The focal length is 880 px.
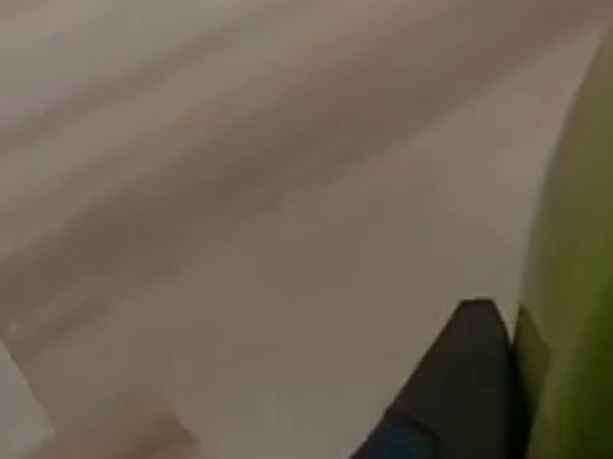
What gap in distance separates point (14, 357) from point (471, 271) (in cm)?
12.6

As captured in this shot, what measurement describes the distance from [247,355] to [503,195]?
0.090 metres

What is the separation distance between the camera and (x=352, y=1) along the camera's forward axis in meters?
0.264

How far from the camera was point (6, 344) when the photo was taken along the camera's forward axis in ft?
0.787

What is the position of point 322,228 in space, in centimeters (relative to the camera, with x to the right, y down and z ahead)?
(0.6, 0.0, 25.5)

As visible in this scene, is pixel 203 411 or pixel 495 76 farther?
pixel 495 76

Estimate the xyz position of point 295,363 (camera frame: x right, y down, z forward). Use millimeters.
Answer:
(-2, 37, 250)

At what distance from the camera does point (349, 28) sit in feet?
0.862

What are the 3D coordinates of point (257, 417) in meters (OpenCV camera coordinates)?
(-0.012, 0.051, 0.247)

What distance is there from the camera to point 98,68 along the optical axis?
0.823 ft

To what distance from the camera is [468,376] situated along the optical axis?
80 mm

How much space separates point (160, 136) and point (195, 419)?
78mm

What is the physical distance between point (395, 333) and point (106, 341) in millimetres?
78

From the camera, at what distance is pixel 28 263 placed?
243mm

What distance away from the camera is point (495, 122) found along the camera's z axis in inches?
10.51

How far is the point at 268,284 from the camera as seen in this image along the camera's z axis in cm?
25.1

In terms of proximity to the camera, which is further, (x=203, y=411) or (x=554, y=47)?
(x=554, y=47)

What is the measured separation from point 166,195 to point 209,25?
0.166ft

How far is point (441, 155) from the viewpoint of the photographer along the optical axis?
0.263 metres
